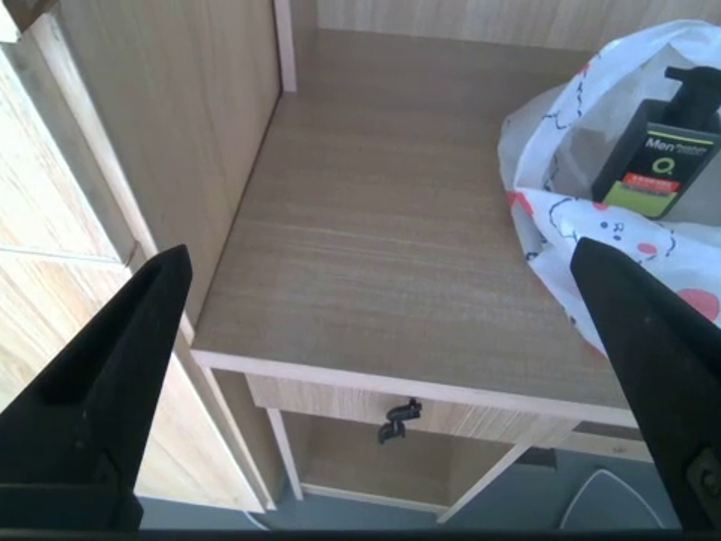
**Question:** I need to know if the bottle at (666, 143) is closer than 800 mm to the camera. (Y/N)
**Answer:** Y

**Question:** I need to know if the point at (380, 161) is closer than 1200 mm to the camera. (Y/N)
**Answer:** Y

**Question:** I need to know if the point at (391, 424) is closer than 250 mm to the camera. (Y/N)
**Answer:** N

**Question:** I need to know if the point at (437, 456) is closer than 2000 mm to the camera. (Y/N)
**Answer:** Y

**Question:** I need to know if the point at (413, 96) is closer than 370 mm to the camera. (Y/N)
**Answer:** N

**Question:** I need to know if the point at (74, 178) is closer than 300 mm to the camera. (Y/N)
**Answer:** Y

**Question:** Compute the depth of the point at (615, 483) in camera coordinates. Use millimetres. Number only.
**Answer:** 992

